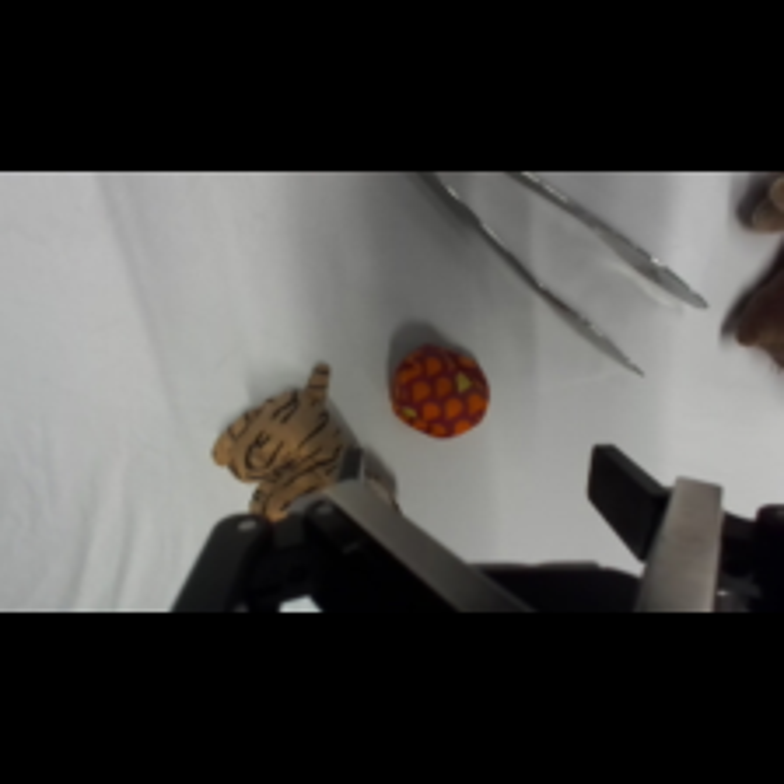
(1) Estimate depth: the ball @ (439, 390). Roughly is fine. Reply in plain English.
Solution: The estimated depth of the ball @ (439, 390) from the camera is 27 centimeters.
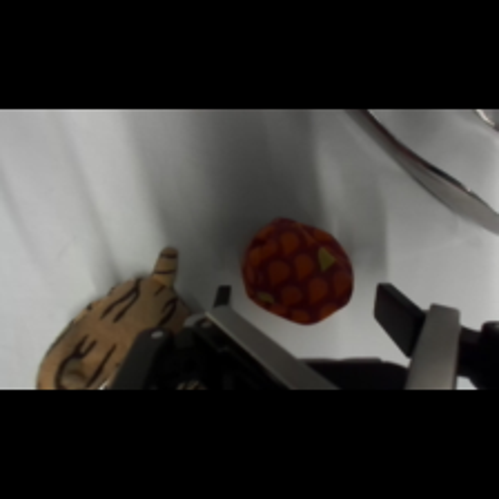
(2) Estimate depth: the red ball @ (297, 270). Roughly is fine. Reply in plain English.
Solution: The estimated depth of the red ball @ (297, 270) from the camera is 15 centimeters.
